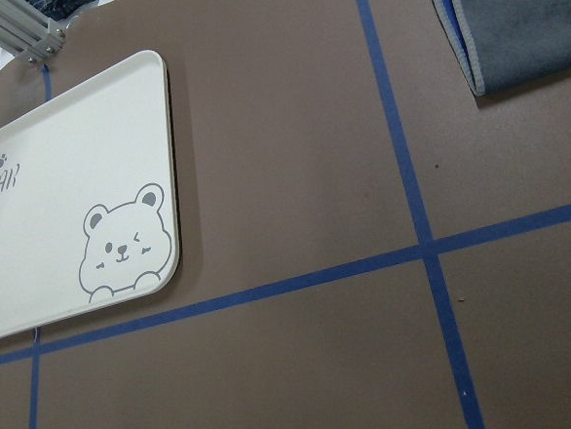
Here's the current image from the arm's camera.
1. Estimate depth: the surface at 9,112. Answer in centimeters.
59.1 centimeters
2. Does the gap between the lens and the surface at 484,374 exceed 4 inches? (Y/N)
Y
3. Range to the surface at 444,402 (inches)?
11.0 inches
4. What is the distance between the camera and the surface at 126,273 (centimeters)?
42.2 centimeters
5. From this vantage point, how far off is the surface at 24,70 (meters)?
0.599 meters
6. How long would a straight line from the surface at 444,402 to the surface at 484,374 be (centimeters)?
3.0 centimeters
